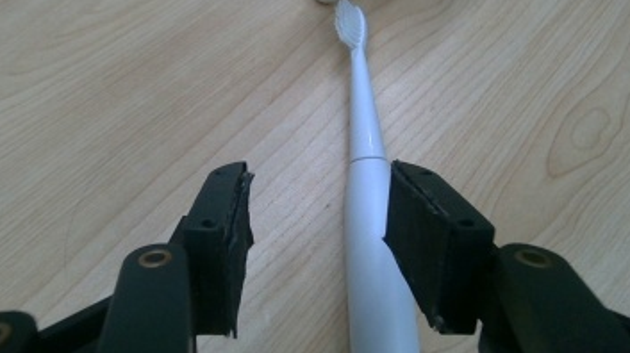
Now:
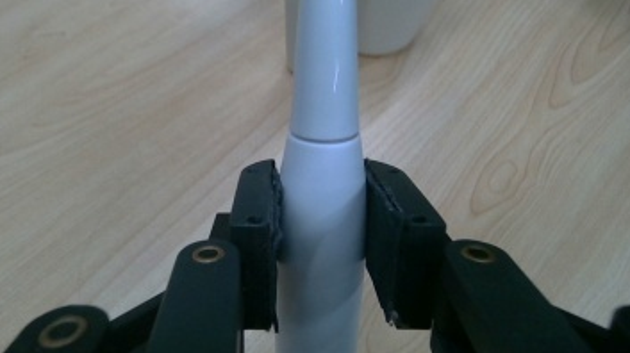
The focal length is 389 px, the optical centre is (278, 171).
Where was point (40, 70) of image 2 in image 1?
[17, 8]
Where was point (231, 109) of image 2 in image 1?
[243, 49]
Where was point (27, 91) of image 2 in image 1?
[3, 33]
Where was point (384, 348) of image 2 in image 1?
[435, 343]
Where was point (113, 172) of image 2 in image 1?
[103, 127]
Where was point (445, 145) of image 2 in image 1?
[513, 89]
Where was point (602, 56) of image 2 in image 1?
out of view
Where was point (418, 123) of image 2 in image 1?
[479, 63]
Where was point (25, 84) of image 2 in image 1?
[0, 25]
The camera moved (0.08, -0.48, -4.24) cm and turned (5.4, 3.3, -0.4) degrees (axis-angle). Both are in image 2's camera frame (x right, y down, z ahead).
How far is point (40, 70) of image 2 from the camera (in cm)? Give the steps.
In image 1: (17, 8)
Lens distortion: small
With the camera's turn undone = (17, 8) rotated by (-5.4, -3.3, 0.4) degrees = (-6, 42)
Shift in x = -6 - 40 = -46 px
Pixels from centre = -6 - 278 = -284 px
Depth = (focal length · move right - pixels from centre · move ahead) / shift = (389 · 0.08 - (-284) · (-4.24)) / (-46) = (31.12 - 1204.16) / (-46) = -1173.04 / (-46) = 25.5 cm
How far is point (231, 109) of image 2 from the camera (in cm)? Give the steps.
In image 1: (243, 49)
Lens distortion: small
With the camera's turn undone = (243, 49) rotated by (-5.4, -3.3, 0.4) degrees = (222, 87)
Shift in y = 87 - 109 = -22 px
Pixels from centre = 87 - 171 = -84 px
Depth = (focal length · move down - pixels from centre · move ahead) / shift = (389 · (-0.48) - (-84) · (-4.24)) / (-22) = (-186.72 - 356.16) / (-22) = -542.88 / (-22) = 24.7 cm
